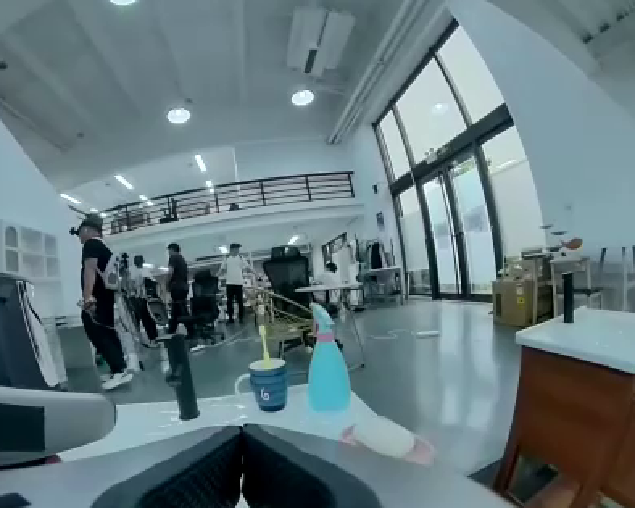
Compute the depth difference, pixel 431,403 minus the spray bottle @ 329,366.
=> 2.5 feet.
For the log: distance between pixel 226,121 and pixel 410,104?
=> 12.9 feet.
Does pixel 440,195 lie beyond 30 feet of the camera?
=> No.
How far do you reckon the spray bottle @ 329,366 is from pixel 431,403?
=> 3.7 feet.
Which is the far one, pixel 224,408 or pixel 226,121?
=> Pixel 226,121.
Pixel 410,104 — depth?
=> 15.2 feet.
